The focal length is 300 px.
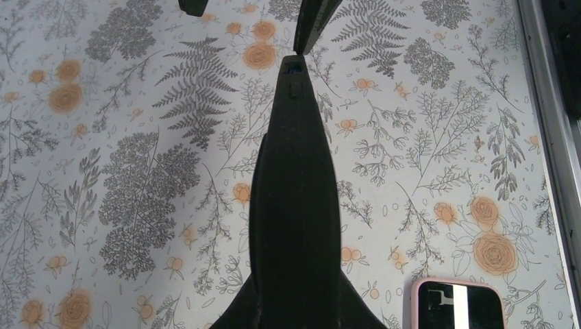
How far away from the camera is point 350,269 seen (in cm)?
27.7

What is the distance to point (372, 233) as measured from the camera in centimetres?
28.8

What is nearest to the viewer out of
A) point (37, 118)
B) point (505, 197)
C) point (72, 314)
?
point (72, 314)

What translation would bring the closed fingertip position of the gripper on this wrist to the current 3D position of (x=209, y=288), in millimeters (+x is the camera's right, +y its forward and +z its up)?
(-78, 180, -81)

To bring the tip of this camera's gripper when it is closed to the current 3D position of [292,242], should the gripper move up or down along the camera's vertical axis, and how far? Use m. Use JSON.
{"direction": "up", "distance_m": 0.020}

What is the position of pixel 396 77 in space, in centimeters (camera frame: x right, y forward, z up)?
(12.3, 34.9, 10.1)

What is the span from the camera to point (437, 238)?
0.933 ft

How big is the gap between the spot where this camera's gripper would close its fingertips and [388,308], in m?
0.212

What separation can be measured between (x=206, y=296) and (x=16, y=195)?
0.771 ft

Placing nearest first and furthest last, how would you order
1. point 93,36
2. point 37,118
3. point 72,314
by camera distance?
point 72,314, point 37,118, point 93,36

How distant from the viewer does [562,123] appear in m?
0.319

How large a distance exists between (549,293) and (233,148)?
329 mm

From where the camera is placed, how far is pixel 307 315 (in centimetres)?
5.3

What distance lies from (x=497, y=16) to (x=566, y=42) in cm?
8.2

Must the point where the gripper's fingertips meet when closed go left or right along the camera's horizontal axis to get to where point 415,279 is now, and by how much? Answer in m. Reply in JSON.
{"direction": "right", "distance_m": 0.112}

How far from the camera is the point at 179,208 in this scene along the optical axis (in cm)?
30.2

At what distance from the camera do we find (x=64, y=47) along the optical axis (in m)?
0.380

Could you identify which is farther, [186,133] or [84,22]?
[84,22]

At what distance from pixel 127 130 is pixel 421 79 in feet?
1.134

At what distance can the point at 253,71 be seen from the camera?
0.358 metres

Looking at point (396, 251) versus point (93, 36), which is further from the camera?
point (93, 36)

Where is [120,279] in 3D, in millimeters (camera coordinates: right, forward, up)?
(-163, 280, -110)

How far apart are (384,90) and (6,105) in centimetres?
45.0

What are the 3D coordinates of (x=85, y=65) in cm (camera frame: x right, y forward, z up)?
(-26.0, 36.9, 12.4)

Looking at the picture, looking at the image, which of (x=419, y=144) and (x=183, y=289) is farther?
(x=419, y=144)

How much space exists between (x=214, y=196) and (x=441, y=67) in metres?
0.302

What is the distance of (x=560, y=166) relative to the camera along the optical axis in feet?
1.003
